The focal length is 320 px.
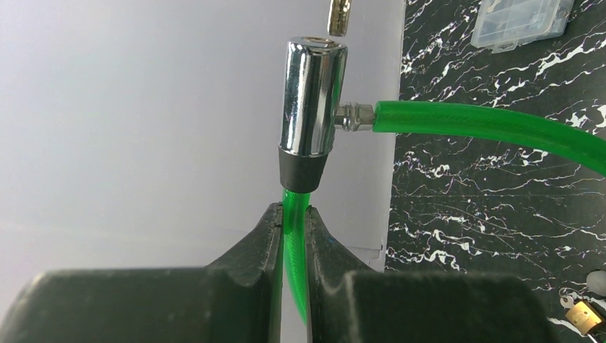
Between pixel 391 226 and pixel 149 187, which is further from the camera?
pixel 391 226

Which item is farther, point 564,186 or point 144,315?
point 564,186

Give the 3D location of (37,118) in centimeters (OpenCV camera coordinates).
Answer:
(-53.4, -10.7, 62.1)

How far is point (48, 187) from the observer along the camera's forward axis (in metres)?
0.621

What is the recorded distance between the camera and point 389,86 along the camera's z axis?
2.844 ft

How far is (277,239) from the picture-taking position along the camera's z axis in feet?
0.327

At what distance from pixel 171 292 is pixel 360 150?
0.808 metres

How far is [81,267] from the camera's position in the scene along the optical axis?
0.630 meters

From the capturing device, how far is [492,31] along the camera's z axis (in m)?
0.523

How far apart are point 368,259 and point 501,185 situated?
39.4 cm

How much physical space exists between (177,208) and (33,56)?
1.373 feet

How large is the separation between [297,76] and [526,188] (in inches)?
19.34

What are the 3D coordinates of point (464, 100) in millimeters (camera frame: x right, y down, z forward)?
(311, -138, 613)

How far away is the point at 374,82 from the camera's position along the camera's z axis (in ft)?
2.801

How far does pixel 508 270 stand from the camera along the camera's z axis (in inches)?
18.51

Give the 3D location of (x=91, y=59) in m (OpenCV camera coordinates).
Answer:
(-0.445, -0.235, 0.654)

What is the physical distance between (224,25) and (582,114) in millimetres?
691

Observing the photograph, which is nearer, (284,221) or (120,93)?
(284,221)

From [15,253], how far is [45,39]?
16.93 inches

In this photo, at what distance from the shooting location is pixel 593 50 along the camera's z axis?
0.409 m

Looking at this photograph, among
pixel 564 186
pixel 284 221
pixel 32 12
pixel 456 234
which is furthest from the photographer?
pixel 32 12

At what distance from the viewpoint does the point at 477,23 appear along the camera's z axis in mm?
550

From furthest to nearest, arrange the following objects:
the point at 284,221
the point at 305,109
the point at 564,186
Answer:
the point at 564,186
the point at 284,221
the point at 305,109
